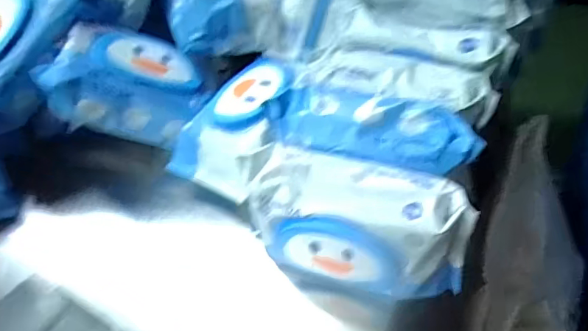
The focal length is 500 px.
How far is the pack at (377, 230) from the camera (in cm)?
44.4
